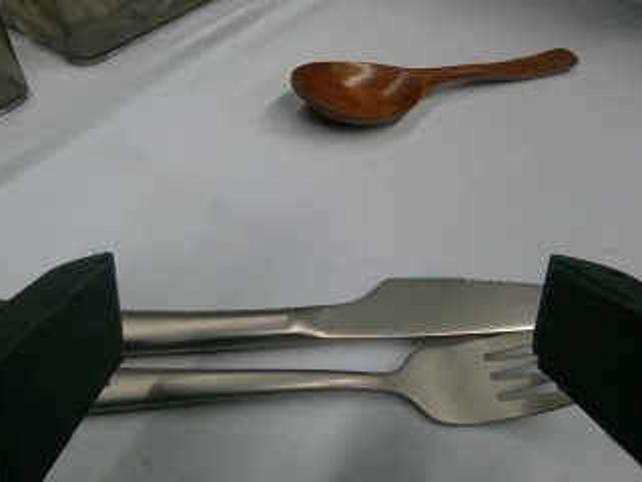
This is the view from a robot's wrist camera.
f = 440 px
### Which sits in front relative to the camera, the point at (x=239, y=133) or the steel fork @ (x=303, y=382)?
the steel fork @ (x=303, y=382)

### Which of these is closer to the viewer: the point at (x=412, y=85) or the steel knife @ (x=285, y=322)?
the steel knife @ (x=285, y=322)

### Any idea how far the steel fork @ (x=303, y=382) is from the point at (x=430, y=201)?
93 mm

### Which sits closer to the camera, the point at (x=299, y=246) or the point at (x=430, y=201), in this frame?
the point at (x=299, y=246)

### Of the two, the point at (x=127, y=43) and the point at (x=384, y=398), which one is farther back?
the point at (x=127, y=43)

### Work out how far the point at (x=338, y=280) is from the camera's viewpoint.
144 mm

### The point at (x=412, y=85) to the steel knife @ (x=285, y=322), how far?
132 mm

